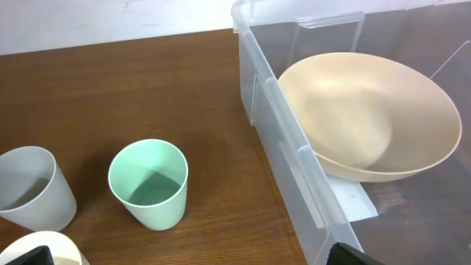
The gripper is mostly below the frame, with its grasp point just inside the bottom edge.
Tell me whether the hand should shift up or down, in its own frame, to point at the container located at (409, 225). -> Down.
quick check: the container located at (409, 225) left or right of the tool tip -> Right.
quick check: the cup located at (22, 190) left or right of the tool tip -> Left.
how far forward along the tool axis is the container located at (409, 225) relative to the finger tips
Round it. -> 17 centimetres.
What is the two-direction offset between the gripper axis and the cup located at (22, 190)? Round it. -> Left 20 centimetres / down 10 centimetres.
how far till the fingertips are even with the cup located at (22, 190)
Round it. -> 21 centimetres.
